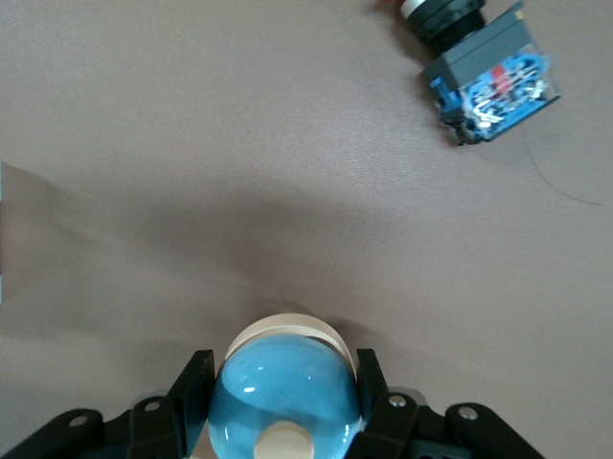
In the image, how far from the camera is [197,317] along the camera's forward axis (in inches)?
7.22

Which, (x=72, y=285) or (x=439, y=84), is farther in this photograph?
(x=72, y=285)

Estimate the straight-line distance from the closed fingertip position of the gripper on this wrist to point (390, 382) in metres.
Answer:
0.059

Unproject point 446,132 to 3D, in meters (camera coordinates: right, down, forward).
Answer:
(0.064, -0.046, 0.172)

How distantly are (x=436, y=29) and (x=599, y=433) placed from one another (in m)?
0.212

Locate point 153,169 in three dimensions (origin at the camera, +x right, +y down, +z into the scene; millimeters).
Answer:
(-73, -29, 175)

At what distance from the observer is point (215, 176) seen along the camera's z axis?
6.91 inches

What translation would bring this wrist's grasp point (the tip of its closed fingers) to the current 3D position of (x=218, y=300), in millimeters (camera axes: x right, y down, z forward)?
(-33, -25, 19)

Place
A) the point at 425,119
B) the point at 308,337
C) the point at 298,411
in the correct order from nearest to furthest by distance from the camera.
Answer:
the point at 298,411
the point at 308,337
the point at 425,119

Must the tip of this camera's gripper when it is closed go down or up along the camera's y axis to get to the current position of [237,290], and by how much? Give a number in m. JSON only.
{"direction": "up", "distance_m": 0.031}

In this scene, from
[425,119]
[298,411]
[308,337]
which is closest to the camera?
[298,411]

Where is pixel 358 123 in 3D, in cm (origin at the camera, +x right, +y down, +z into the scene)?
(2.3, -5.0, 17.2)

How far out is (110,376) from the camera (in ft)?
0.616

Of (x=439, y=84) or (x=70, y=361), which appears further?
(x=70, y=361)

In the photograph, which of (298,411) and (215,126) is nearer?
(298,411)

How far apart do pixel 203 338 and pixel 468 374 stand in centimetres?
13.4

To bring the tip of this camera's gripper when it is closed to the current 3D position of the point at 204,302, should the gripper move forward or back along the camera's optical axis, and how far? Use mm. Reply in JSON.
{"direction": "forward", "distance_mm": 19}

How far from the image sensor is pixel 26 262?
0.598 ft

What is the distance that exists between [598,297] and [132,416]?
20.7cm

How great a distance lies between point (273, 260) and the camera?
18.0cm

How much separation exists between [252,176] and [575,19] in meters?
0.161

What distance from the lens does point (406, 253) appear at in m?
0.179

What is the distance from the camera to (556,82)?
16.8cm

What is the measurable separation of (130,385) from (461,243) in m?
0.180

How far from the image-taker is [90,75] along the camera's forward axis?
16.9 centimetres

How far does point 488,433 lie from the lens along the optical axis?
9.6cm

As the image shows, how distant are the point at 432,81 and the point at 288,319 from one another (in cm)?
11.9
